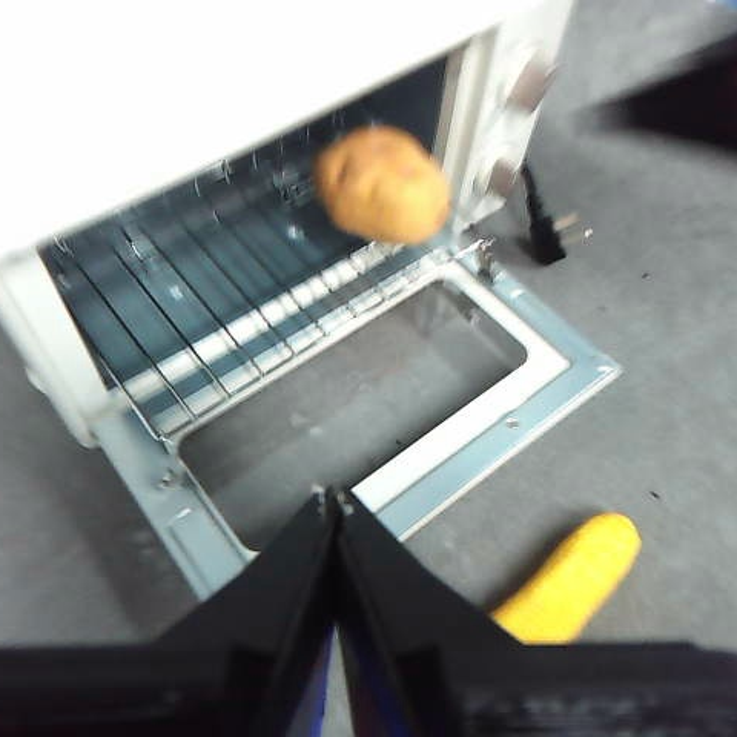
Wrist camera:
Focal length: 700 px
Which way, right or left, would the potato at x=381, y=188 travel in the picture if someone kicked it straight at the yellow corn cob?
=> right
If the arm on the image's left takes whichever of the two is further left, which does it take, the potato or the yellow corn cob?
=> the potato
